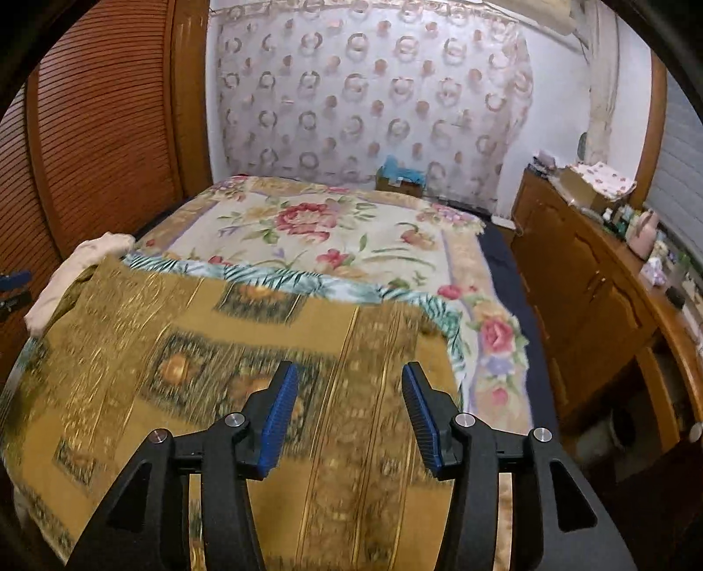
Is the bed at (492,251) nearer than 560 millimetres to the camera or not? -> no
Is the flower blanket at (325,229) nearer than 2000 millimetres to the camera or not? -> yes
Is the spot at (199,254) nearer than 1300 millimetres to the camera or not? -> yes
Is the spot at (489,446) nearer than 30 millimetres to the camera or not? -> no
Is the spot at (238,213) nearer than 2000 millimetres to the camera or not? -> yes
